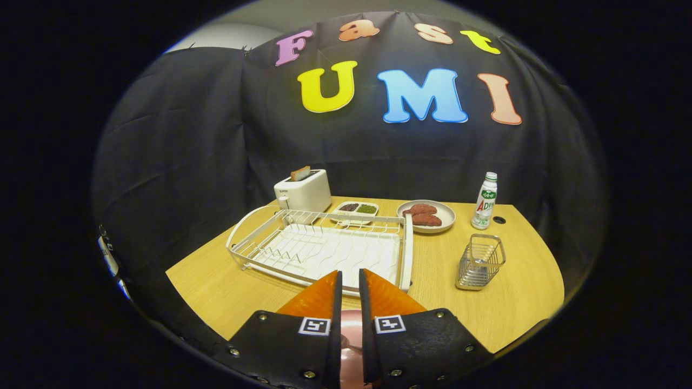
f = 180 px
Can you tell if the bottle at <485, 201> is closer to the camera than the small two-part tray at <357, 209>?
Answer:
yes
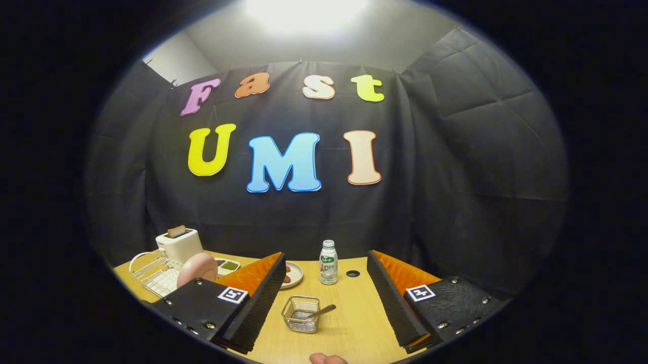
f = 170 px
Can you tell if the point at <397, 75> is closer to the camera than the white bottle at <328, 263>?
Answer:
no
